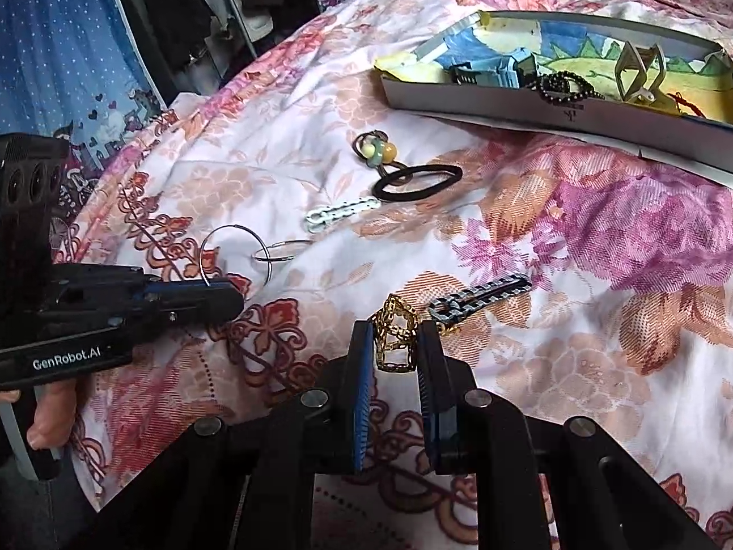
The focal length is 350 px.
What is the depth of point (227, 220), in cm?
23.2
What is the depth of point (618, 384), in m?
0.110
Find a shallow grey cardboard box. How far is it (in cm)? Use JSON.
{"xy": [416, 96], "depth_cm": 29.7}
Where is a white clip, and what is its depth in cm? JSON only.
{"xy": [322, 216], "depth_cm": 24.6}
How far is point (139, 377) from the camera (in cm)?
16.3
